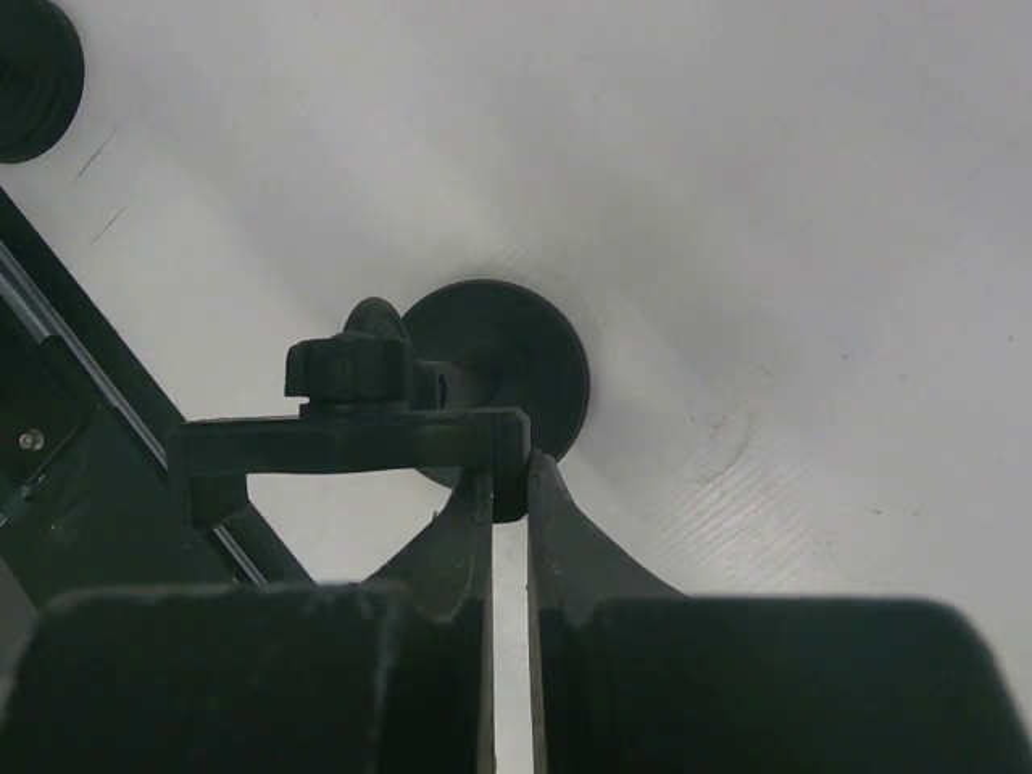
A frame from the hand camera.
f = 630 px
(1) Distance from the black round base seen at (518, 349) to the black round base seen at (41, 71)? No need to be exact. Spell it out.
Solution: Thirty-six centimetres.
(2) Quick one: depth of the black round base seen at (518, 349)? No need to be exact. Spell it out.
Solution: Thirty-three centimetres.
